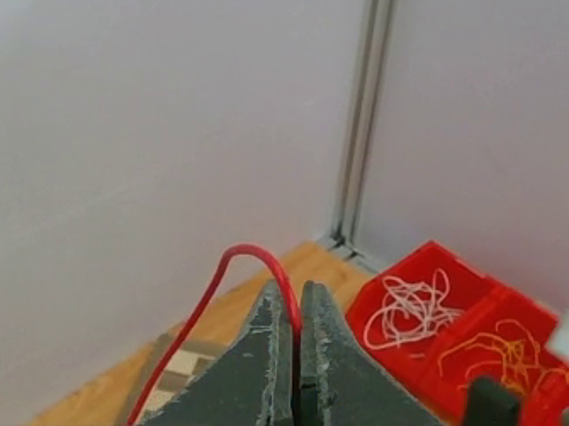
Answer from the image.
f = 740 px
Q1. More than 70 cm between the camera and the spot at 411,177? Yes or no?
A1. Yes

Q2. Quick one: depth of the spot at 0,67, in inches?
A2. Approx. 22.8 in

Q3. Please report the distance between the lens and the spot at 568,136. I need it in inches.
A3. Approx. 32.9 in

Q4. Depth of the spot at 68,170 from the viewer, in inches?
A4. Approx. 26.7 in

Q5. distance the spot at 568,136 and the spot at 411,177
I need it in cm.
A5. Approx. 23.5 cm

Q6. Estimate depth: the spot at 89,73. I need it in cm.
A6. Approx. 64.4 cm

